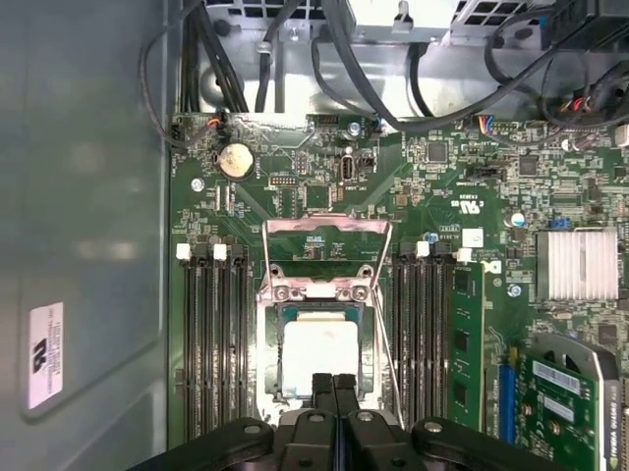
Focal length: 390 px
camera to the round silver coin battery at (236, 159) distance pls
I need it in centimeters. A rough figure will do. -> Approximately 23 centimeters.
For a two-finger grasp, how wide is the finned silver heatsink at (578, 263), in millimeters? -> I'd say 47 millimeters.
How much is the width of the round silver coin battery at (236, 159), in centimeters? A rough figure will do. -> 2 centimeters or so.
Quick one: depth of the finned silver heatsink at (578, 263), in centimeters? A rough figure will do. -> About 23 centimeters from the camera.
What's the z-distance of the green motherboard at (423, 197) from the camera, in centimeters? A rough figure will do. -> That's 24 centimeters.
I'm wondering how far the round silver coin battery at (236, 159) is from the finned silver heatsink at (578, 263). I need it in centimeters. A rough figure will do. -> Approximately 21 centimeters.
